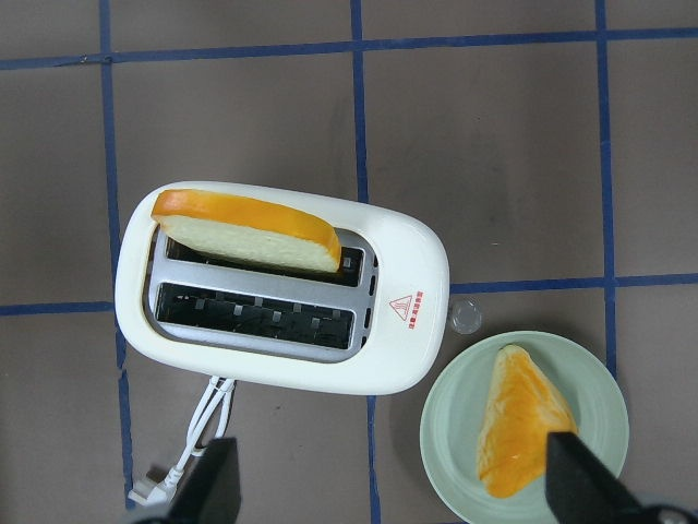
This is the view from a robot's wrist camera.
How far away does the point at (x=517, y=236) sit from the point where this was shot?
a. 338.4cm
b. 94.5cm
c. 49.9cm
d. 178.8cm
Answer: c
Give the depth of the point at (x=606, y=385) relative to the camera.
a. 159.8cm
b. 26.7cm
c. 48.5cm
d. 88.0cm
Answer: c
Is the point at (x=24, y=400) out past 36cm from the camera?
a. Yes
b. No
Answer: a
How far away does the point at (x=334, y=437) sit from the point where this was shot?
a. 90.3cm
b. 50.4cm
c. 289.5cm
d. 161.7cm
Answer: b
